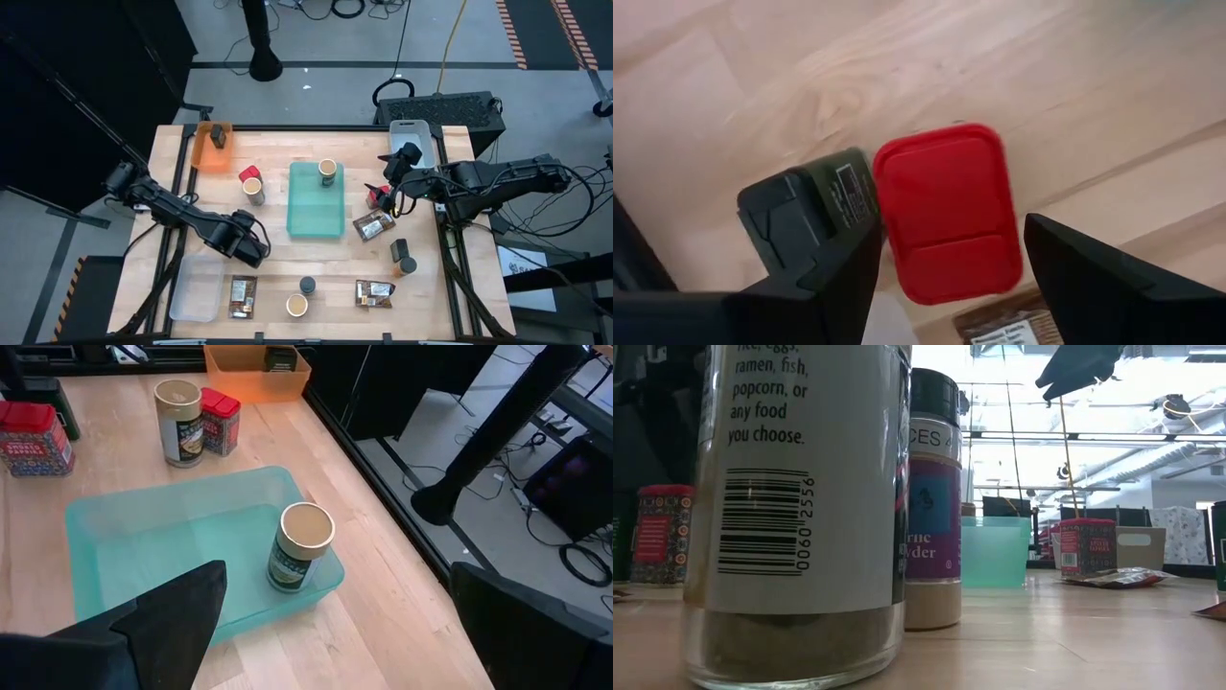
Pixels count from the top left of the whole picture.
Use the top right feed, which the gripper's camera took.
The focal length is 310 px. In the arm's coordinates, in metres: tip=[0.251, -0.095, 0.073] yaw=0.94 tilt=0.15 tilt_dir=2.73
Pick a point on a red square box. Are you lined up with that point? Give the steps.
Red square box: pixel (946, 207)
Spot straight below the gripper: (950, 226)
Gap right in the picture ~ -0.002 m
Gap up in the picture ~ 0.007 m
Picture right, in the arm's axes = (cos(yaw), sin(yaw)) = (cos(0.94), sin(0.94)) = (0.590, 0.808)
Picture up, in the arm's axes = (-sin(yaw), cos(yaw)) = (-0.808, 0.590)
Move = gap right * picture right + gap up * picture up = -0.002 * (0.590, 0.808) + 0.007 * (-0.808, 0.590) = (-0.007, 0.003) m
Target = tip + move = (0.251, -0.095) + (-0.007, 0.003) = (0.244, -0.092) m
Distance to move = sqrt((-0.007)**2 + 0.003**2) = 0.008 m
Lined up (within 0.02 m)? 0.008 < 0.02, so yes
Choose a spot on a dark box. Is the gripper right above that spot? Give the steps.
Dark box: pixel (805, 207)
Spot straight below the gripper: (950, 226)
Gap right in the picture ~ -0.054 m
Gap up in the picture ~ 0.006 m
Picture right, in the arm's axes = (cos(yaw), sin(yaw)) = (cos(0.94), sin(0.94)) = (0.590, 0.808)
Picture up, in the arm's axes = (-sin(yaw), cos(yaw)) = (-0.808, 0.590)
Move = gap right * picture right + gap up * picture up = -0.054 * (0.590, 0.808) + 0.006 * (-0.808, 0.590) = (-0.037, -0.040) m
Target = tip + move = (0.251, -0.095) + (-0.037, -0.040) = (0.214, -0.135) m
Distance to move = sqrt((-0.037)**2 + (-0.040)**2) = 0.054 m
Lined up (within 0.02 m)? 0.054 >= 0.02, so no
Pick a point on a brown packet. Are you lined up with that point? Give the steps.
Brown packet: pixel (1002, 325)
Spot straight below the gripper: (950, 226)
Gap right in the picture ~ 0.039 m
Gap up in the picture ~ -0.098 m
Picture right, in the arm's axes = (cos(yaw), sin(yaw)) = (cos(0.94), sin(0.94)) = (0.590, 0.808)
Picture up, in the arm's axes = (-sin(yaw), cos(yaw)) = (-0.808, 0.590)
Move = gap right * picture right + gap up * picture up = 0.039 * (0.590, 0.808) + (-0.098) * (-0.808, 0.590) = (0.102, -0.026) m
Target = tip + move = (0.251, -0.095) + (0.102, -0.026) = (0.353, -0.121) m
Distance to move = sqrt(0.102**2 + (-0.026)**2) = 0.105 m
Lined up (within 0.02 m)? 0.105 >= 0.02, so no
